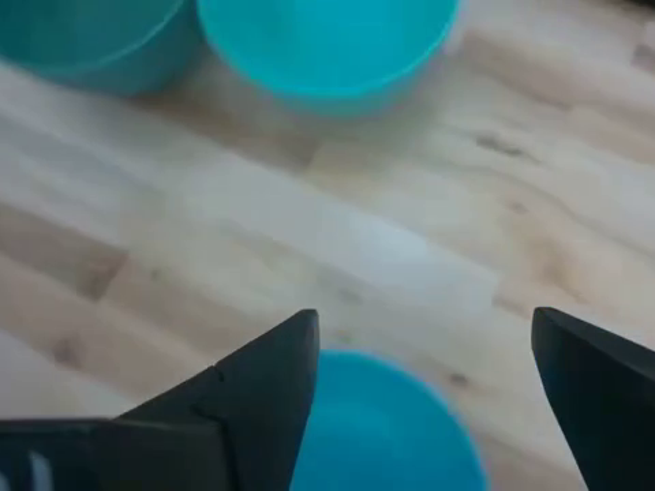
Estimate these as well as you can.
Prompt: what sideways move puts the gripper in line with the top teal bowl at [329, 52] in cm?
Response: left 5.0

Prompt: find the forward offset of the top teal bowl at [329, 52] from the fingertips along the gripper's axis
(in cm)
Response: 25.0

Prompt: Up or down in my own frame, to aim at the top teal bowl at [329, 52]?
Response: up

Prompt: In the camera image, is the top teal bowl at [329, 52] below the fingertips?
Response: no

